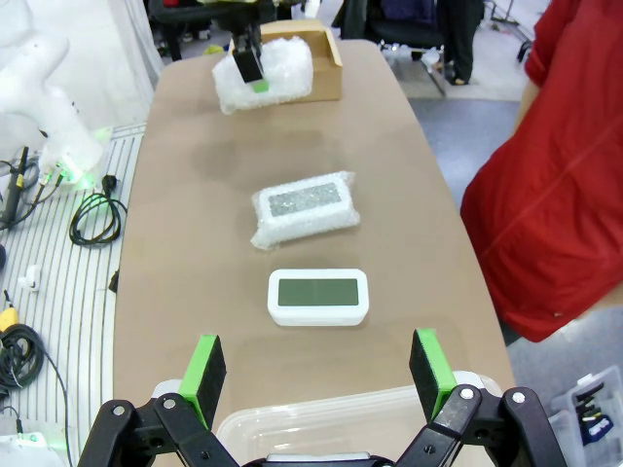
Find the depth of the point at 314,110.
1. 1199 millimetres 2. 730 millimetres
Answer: 2
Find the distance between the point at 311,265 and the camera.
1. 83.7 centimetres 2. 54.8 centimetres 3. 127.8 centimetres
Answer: 2
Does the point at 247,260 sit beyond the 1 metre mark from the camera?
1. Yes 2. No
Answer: 2
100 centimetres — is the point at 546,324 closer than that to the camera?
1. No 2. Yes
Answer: 2
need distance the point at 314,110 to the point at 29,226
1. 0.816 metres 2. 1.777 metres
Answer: 1
